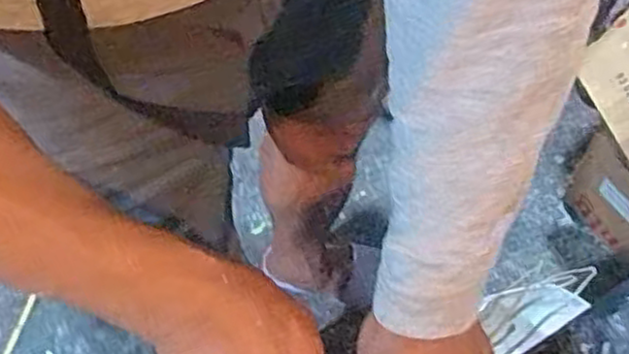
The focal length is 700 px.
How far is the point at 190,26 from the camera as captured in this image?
42.8 cm

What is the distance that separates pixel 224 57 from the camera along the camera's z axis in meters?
0.45

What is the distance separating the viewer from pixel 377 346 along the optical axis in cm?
37.7

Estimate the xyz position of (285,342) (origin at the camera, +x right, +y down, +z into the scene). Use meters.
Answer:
(-0.015, 0.095, 0.395)

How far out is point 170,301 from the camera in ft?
1.23

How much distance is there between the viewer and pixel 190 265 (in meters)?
0.38

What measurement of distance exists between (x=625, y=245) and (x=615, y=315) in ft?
2.19

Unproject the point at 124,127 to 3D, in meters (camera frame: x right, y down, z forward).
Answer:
(-0.124, -0.032, 0.489)

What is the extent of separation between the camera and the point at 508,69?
29.6 cm

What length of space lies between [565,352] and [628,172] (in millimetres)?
561

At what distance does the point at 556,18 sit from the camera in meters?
0.29

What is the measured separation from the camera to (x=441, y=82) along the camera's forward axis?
12.23 inches

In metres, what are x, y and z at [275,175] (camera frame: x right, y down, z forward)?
(-0.044, -0.001, 0.869)

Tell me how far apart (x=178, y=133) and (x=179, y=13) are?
11.5cm

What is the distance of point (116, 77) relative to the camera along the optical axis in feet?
1.42
